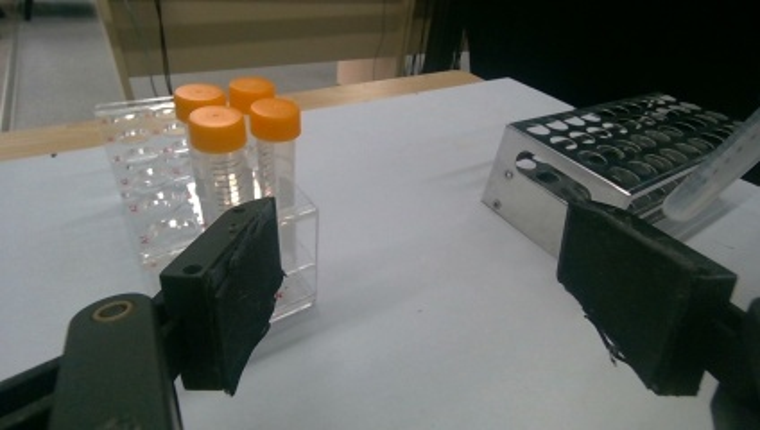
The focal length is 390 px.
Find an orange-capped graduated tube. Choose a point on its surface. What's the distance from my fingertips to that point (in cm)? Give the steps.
Where the fingertips would meet: at (415, 237), depth ≈ 11.2 cm
Orange-capped graduated tube: at (214, 120), depth ≈ 14.5 cm
Ahead = object depth - fingertip depth = 14.5 - 11.2 = 3.3 cm
Right of the fingertips ≈ -7.2 cm
Down from the fingertips ≈ -4.2 cm
Straight-line distance = sqrt(ahead^2 + right^2 + down^2) = sqrt(3.3^2 + (-7.2)^2 + (-4.2)^2) = 9.0 cm
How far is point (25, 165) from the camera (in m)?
0.306
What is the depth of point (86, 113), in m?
1.758
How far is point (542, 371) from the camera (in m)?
0.213
